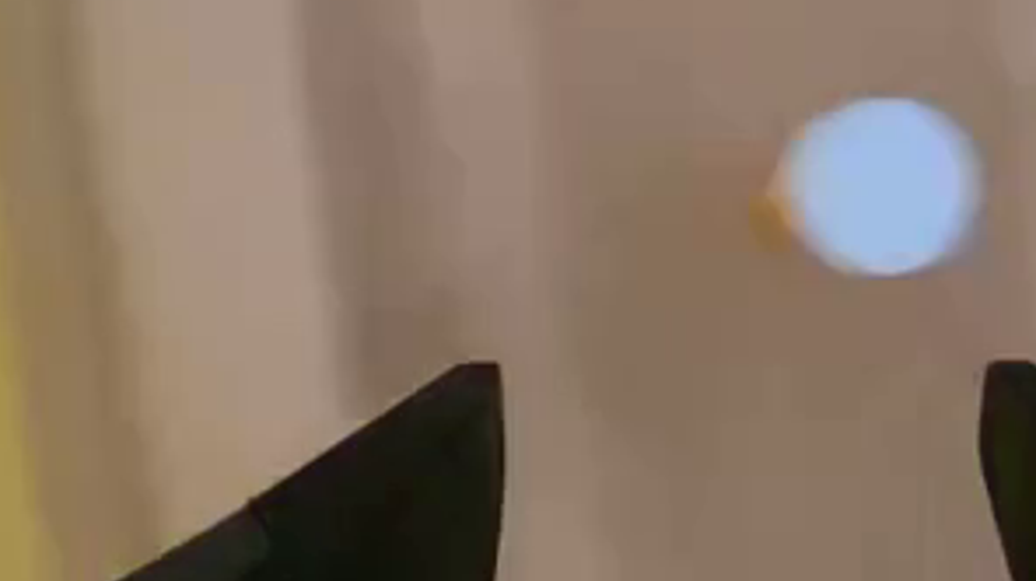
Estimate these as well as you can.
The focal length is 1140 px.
Give the depth of the white cap @ (883, 162) relative to the camera.
(A) 166 mm
(B) 267 mm
(A)
Not the length, the width: how wide is the white cap @ (883, 162)?
(A) 50 mm
(B) 29 mm
(B)
